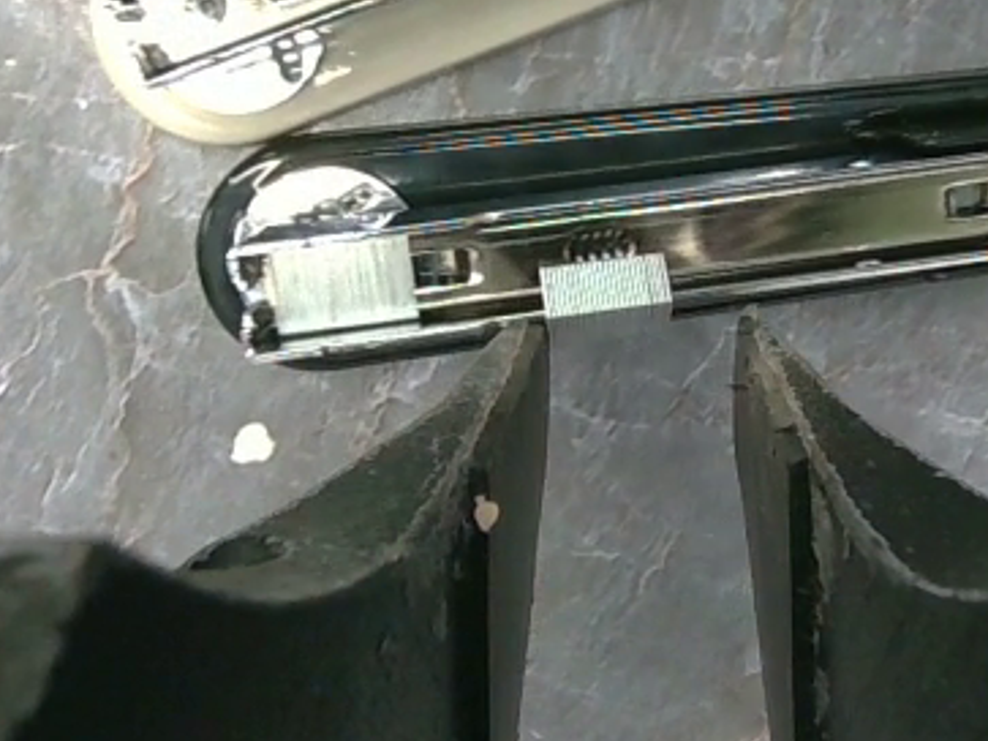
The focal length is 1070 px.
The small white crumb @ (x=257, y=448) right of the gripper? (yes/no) no
